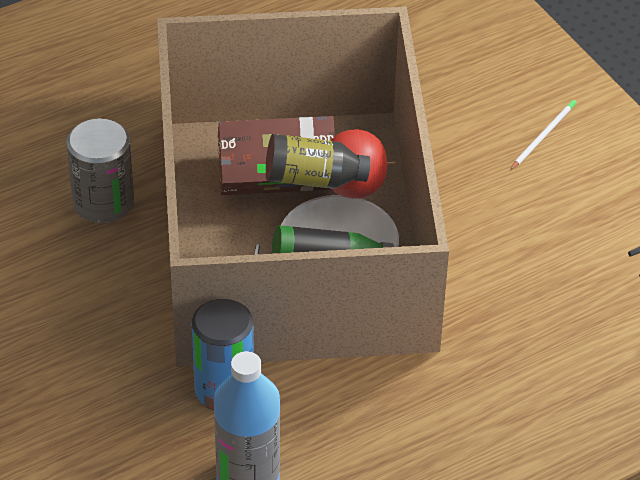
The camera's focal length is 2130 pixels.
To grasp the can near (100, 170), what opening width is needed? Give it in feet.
0.2 ft
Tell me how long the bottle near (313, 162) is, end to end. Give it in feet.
0.4 ft
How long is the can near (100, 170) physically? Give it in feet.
0.4 ft
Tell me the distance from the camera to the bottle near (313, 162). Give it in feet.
7.8 ft
